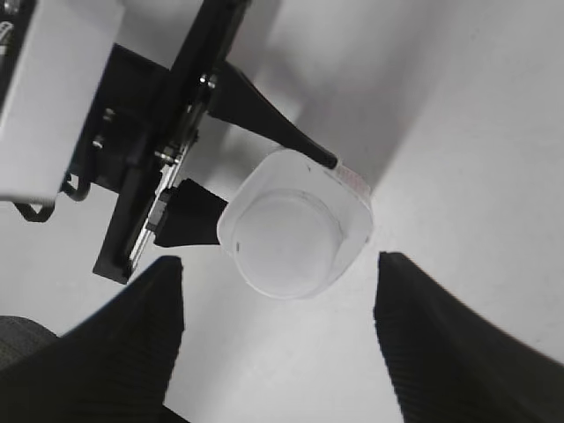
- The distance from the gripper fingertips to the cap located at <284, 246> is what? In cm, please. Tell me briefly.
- 3.3 cm in a straight line.
